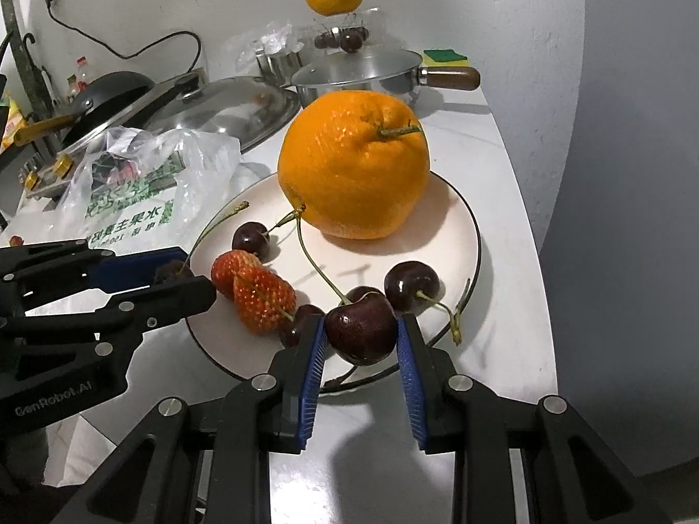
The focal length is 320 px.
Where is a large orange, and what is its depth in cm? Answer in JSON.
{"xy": [357, 176], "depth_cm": 15.5}
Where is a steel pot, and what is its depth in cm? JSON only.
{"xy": [397, 73], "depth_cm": 30.1}
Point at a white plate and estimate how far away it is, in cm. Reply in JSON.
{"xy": [440, 234], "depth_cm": 20.1}
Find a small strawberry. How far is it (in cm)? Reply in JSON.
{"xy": [263, 296], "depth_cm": 15.5}
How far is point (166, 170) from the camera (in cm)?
32.5
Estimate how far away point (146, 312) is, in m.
0.10
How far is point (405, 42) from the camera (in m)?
0.54
